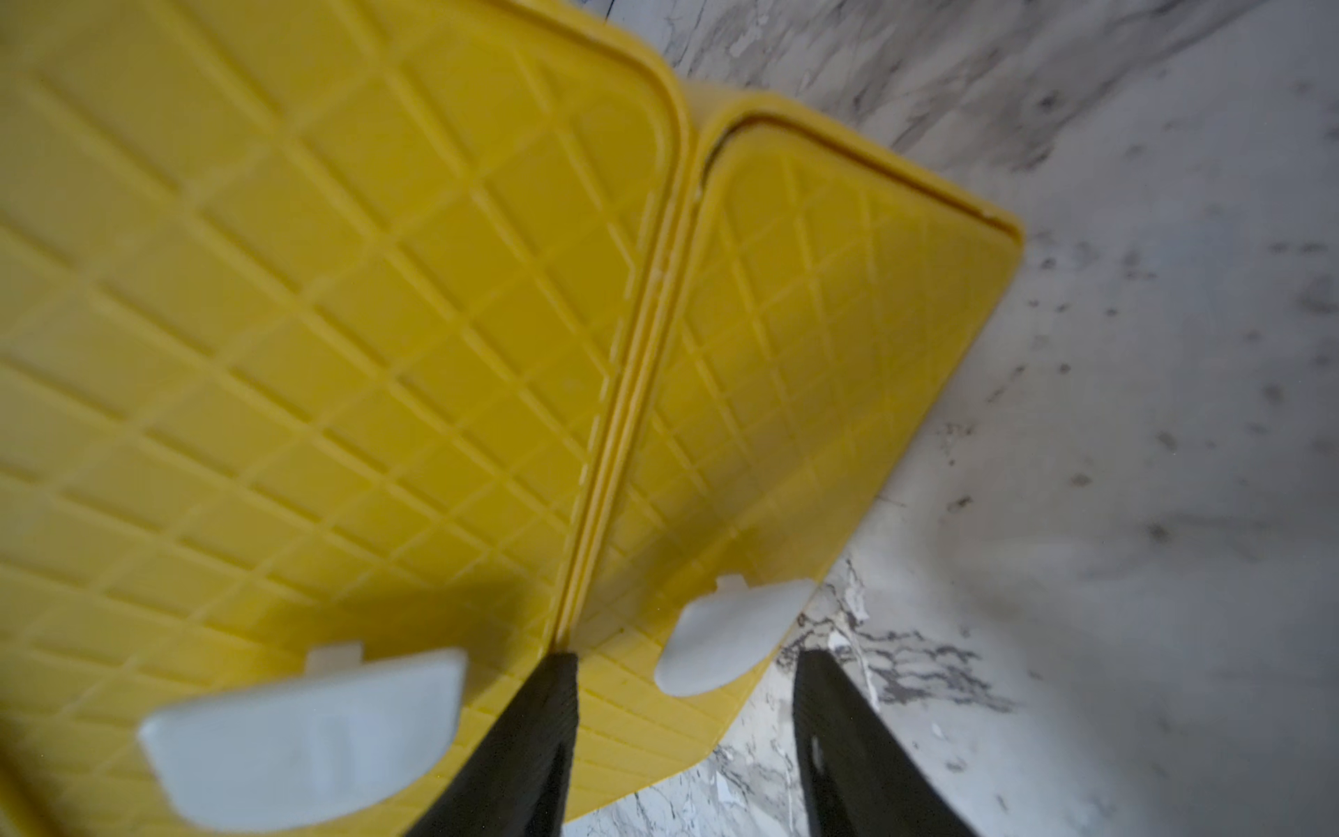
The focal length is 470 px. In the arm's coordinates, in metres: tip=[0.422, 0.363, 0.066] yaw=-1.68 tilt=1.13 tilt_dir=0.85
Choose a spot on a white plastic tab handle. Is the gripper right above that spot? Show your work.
White plastic tab handle: pixel (286, 754)
Spot straight below the gripper: (675, 683)
Gap right in the image ≈ 0.001 m
Gap up in the image ≈ 0.004 m
Image right, in the arm's axes = (cos(yaw), sin(yaw)) = (cos(-1.68), sin(-1.68)) = (-0.109, -0.994)
Image up, in the arm's axes = (-sin(yaw), cos(yaw)) = (0.994, -0.109)
Move = gap right × image right + gap up × image up = 0.001 × (-0.109, -0.994) + 0.004 × (0.994, -0.109) = (0.004, -0.001) m
New position = tip + move = (0.422, 0.363) + (0.004, -0.001) = (0.426, 0.362) m
Length of the move = √(0.004² + (-0.001)²) = 0.004 m
Lined up (within 0.02 m)? 0.004 < 0.02, so yes
